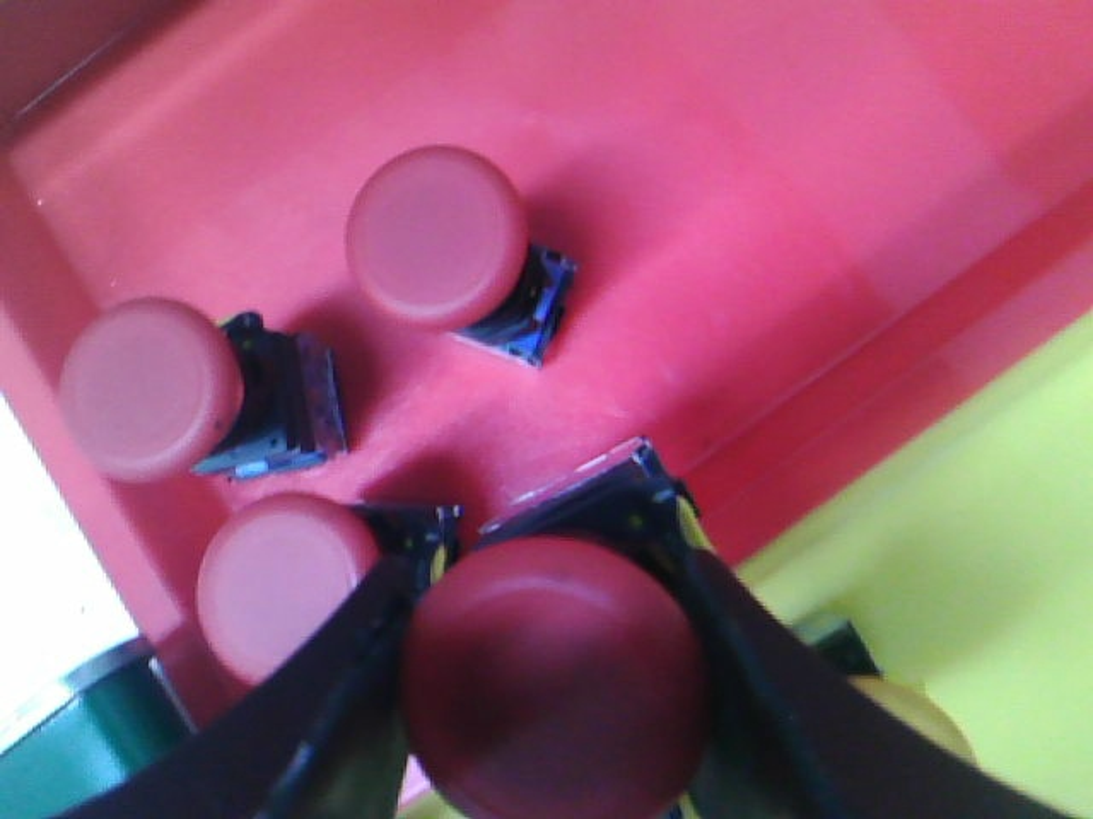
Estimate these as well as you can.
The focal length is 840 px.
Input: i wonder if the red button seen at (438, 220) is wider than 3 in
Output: no
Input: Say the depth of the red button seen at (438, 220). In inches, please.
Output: 6.8
